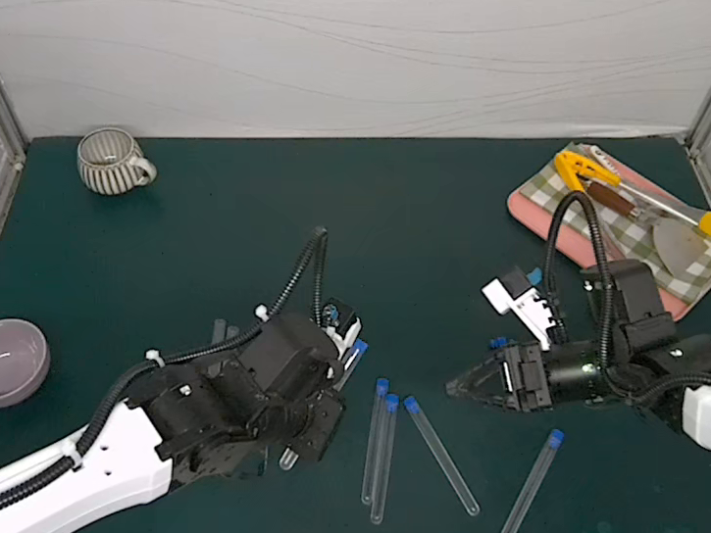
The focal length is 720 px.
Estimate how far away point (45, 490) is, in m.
0.46
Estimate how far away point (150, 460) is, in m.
0.50
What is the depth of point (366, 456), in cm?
87.9
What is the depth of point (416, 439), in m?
0.90
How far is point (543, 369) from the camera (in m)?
0.69
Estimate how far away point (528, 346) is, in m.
0.70
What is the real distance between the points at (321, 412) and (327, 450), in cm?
3.5
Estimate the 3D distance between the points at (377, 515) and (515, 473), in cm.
17.7
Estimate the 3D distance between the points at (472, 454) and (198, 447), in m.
0.47
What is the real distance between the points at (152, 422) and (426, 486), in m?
0.46
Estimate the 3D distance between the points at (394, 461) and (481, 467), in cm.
10.5
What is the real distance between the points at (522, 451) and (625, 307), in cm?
30.4
